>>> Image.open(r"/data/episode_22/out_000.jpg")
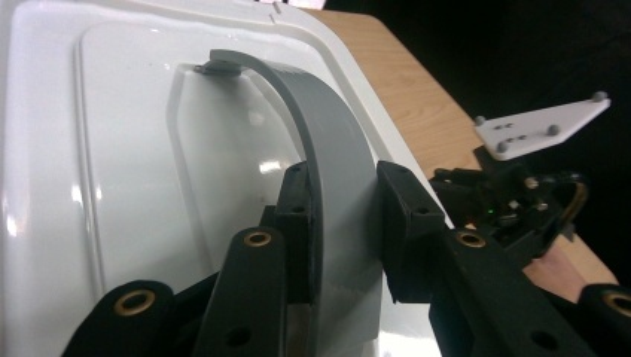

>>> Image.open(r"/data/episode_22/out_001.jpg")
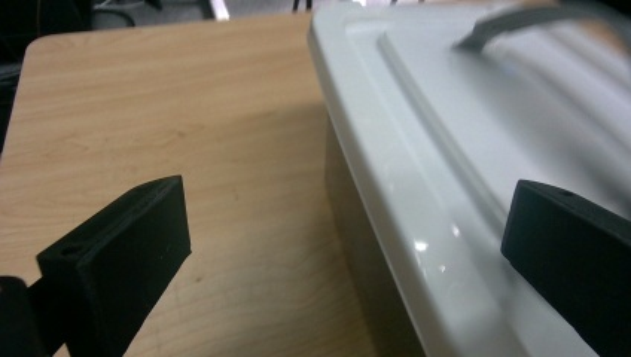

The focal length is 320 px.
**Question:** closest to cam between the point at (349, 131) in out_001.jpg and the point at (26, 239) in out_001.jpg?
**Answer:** the point at (349, 131) in out_001.jpg

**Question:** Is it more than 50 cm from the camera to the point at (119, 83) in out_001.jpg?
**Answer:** no

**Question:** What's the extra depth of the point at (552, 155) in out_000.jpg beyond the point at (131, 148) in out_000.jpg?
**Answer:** 89.7 cm

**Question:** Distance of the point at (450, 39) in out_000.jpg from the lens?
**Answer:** 120.3 cm

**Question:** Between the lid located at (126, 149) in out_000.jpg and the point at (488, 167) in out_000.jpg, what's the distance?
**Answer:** 22.3 cm

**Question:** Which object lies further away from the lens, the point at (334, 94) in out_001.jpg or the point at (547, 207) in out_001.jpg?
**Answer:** the point at (334, 94) in out_001.jpg

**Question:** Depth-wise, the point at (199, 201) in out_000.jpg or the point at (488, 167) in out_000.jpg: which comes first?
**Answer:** the point at (199, 201) in out_000.jpg

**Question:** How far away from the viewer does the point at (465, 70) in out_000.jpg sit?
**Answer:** 119.2 cm

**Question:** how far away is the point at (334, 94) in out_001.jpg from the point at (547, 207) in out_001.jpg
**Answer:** 9.9 cm

